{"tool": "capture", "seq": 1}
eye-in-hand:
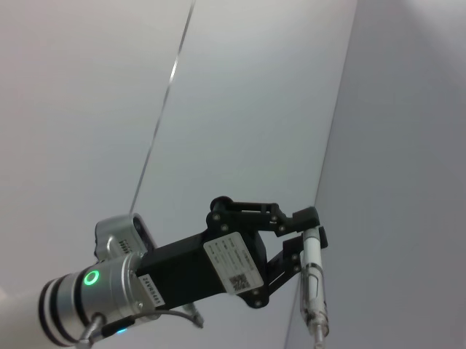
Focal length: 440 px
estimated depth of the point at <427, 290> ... 60.4cm.
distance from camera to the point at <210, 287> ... 30.9cm.
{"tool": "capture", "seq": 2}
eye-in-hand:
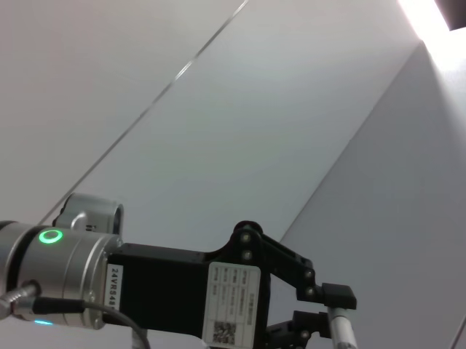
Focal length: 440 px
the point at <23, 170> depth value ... 62.3cm.
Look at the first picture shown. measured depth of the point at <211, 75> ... 88.6cm.
